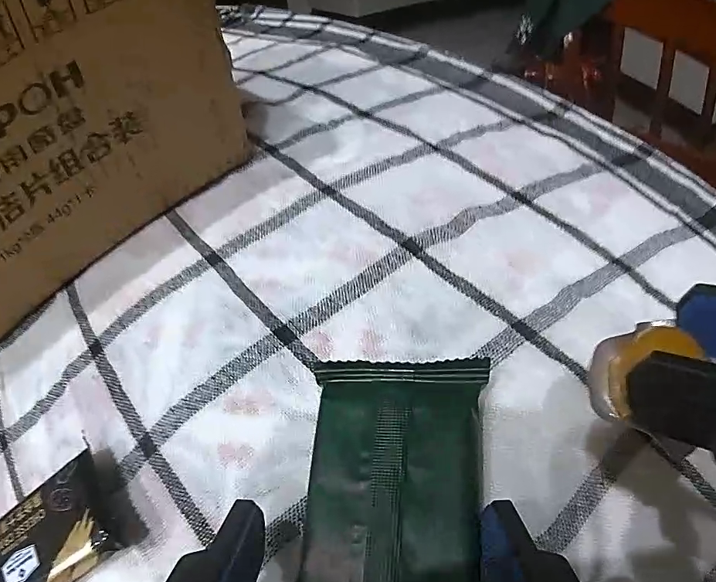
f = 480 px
### how far away is the point at (x=702, y=402) from the camera in this shot
In millimetres, please. Just the number.
68

### Give me the depth of the point at (x=398, y=87). In millimetres, please. Just the number.
275

### Need depth of the point at (x=582, y=143) from the camera. In millimetres, please. Just the number.
228

### Which has more distance from the camera: the point at (x=507, y=125) or the point at (x=24, y=218)?
point at (x=507, y=125)

